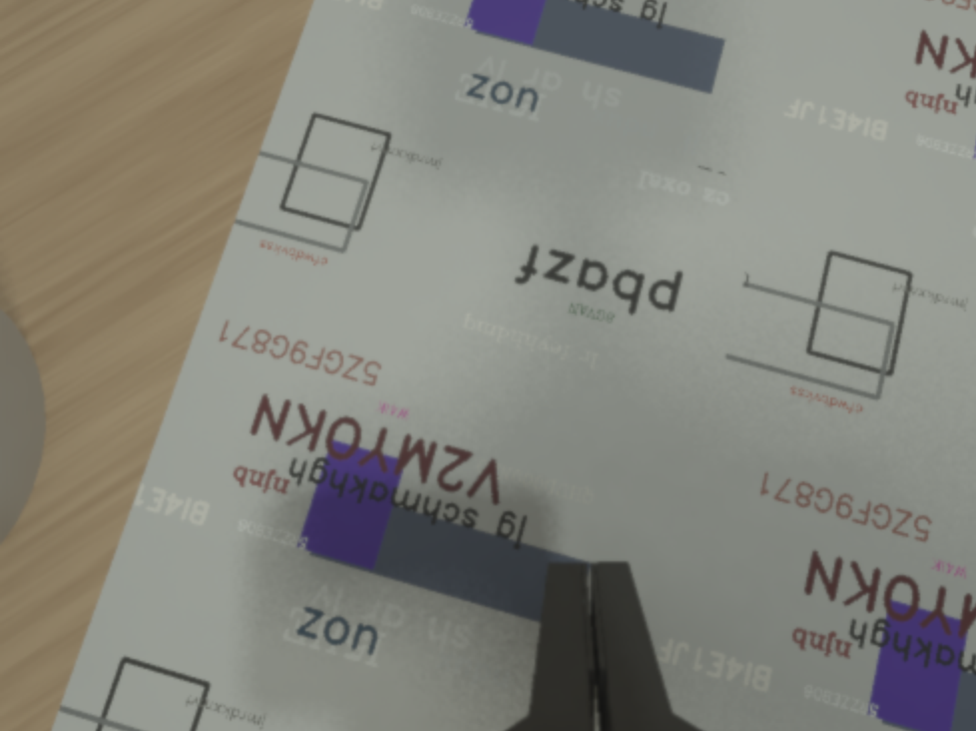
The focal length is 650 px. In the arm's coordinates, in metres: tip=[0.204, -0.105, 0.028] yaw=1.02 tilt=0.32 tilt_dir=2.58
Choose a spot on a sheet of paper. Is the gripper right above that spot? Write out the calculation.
Sheet of paper: at (641, 362)
Going straight down, the gripper lands at: (582, 555)
Error right in the picture ≈ 0.013 m
Error up in the picture ≈ 0.041 m
Picture right, in the arm's axes = (cos(yaw), sin(yaw)) = (cos(1.02), sin(1.02)) = (0.523, 0.852)
Picture up, in the arm's axes = (-sin(yaw), cos(yaw)) = (-0.852, 0.523)
Move = error right × picture right + error up × picture up = 0.013 × (0.523, 0.852) + 0.041 × (-0.852, 0.523) = (-0.028, 0.033) m
Goal = tip + move = (0.204, -0.105) + (-0.028, 0.033) = (0.176, -0.072) m
Distance to move = √((-0.028)² + 0.033²) = 0.043 m
Lined up (within 0.02 m)? 0.043 ≥ 0.02, so no
